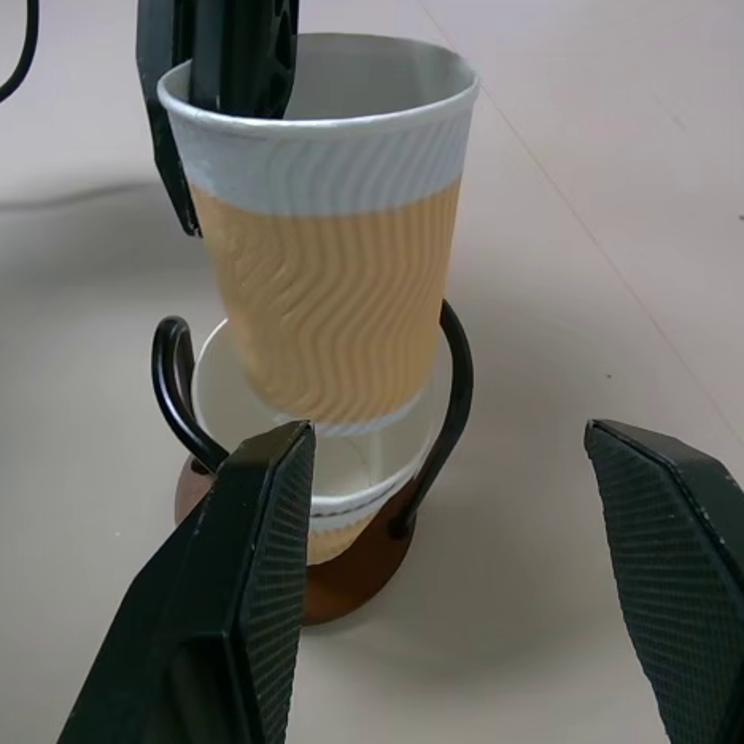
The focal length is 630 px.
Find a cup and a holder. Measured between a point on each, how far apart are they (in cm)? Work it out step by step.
Cup: at (325, 204), depth ≈ 12.9 cm
Holder: at (347, 581), depth ≈ 26.1 cm
Offset in the image plane ≈ 12.3 cm
Depth offset = 26.1 - 12.9 = 13.2 cm
Straight-line distance = √(offset in the image plane² + depth offset²) = √(12.3² + 13.2²) = 18.0 cm
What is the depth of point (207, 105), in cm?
13.9
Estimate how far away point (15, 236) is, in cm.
34.2
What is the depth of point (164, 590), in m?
0.063
